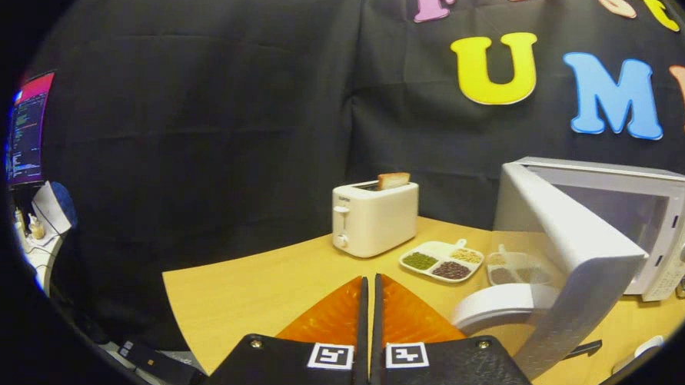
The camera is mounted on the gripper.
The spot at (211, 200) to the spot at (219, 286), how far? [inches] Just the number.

17.4

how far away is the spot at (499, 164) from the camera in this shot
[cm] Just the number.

65.9

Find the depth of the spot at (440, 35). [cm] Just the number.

72.3

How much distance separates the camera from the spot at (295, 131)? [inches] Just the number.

34.7

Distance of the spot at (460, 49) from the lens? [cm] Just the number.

68.3

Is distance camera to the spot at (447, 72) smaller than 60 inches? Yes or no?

yes

